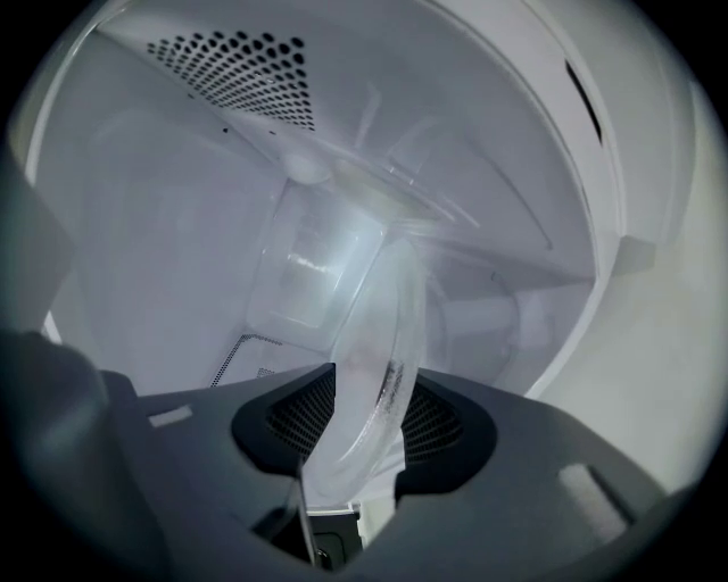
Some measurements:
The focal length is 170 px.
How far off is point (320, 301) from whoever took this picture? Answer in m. 0.321
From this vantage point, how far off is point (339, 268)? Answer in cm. 30.3
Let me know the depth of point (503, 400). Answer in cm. 4.9
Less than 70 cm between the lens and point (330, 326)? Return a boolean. true
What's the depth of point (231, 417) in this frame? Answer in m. 0.039
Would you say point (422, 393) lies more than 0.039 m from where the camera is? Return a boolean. true
